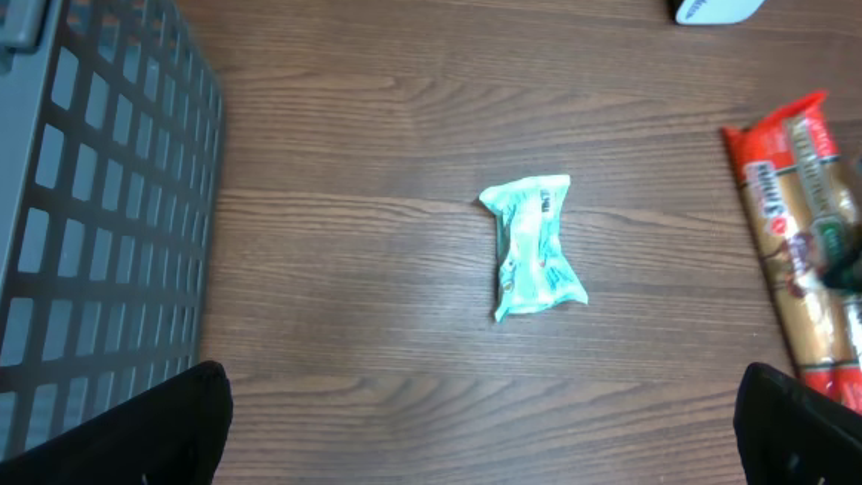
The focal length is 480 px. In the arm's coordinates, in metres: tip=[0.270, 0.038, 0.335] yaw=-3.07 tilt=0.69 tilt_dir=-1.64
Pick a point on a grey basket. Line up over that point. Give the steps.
Grey basket: at (109, 83)
Where the gripper would land: (431, 341)
Gap right in the image ≈ -0.179 m
Gap up in the image ≈ 0.135 m
Image right, in the arm's axes = (cos(yaw), sin(yaw)) = (cos(-3.07), sin(-3.07)) = (-0.997, -0.072)
Image up, in the arm's axes = (-sin(yaw), cos(yaw)) = (0.072, -0.997)
Move = gap right * image right + gap up * image up = -0.179 * (-0.997, -0.072) + 0.135 * (0.072, -0.997) = (0.188, -0.122) m
New position = tip + move = (0.270, 0.038) + (0.188, -0.122) = (0.458, -0.084) m
Length of the move = sqrt(0.188^2 + (-0.122)^2) = 0.224 m
Lined up before the move (within 0.02 m)? 0.224 >= 0.02, so no
